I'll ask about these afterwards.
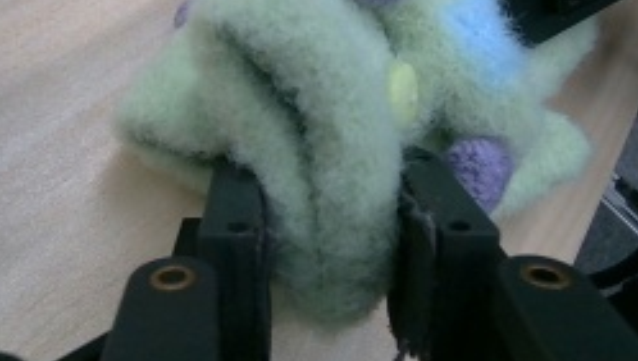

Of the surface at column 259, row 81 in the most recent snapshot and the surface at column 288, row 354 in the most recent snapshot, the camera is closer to the surface at column 259, row 81 in the most recent snapshot.
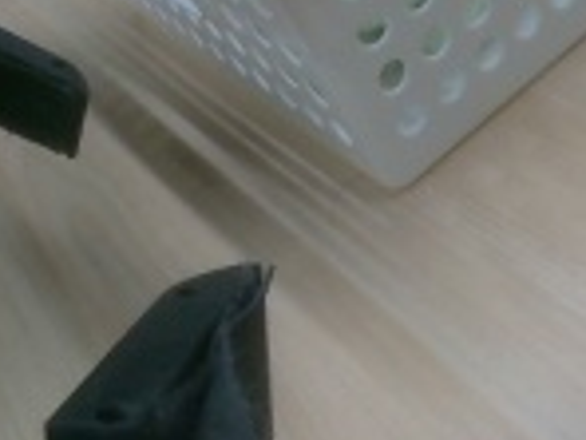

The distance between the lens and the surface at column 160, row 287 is 26.9 centimetres.
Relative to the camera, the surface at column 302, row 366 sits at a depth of 22.4 centimetres.
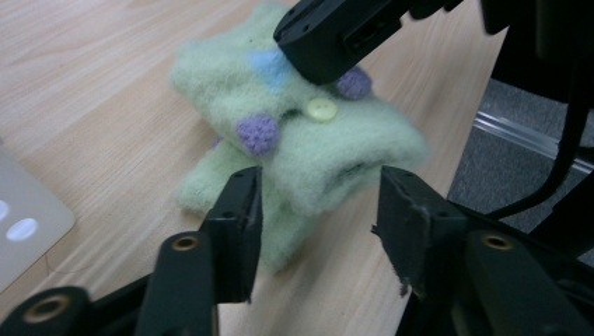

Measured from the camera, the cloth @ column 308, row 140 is 11.4 centimetres away.
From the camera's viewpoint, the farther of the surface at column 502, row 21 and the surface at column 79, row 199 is the surface at column 79, row 199.
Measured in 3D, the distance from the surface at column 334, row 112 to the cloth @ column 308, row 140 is 1.5 centimetres.
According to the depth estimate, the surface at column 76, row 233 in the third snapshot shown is 13.3 centimetres from the camera.
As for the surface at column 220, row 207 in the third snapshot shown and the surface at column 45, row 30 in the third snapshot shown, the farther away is the surface at column 45, row 30 in the third snapshot shown.
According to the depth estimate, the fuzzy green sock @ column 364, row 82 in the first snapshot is 8.1 centimetres from the camera.
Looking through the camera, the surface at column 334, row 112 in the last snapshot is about 11.7 centimetres away.
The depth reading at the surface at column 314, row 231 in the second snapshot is 25.5 centimetres.
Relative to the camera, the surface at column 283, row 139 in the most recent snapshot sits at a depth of 11.7 centimetres.
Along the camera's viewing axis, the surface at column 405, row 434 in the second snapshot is 19.8 centimetres out.
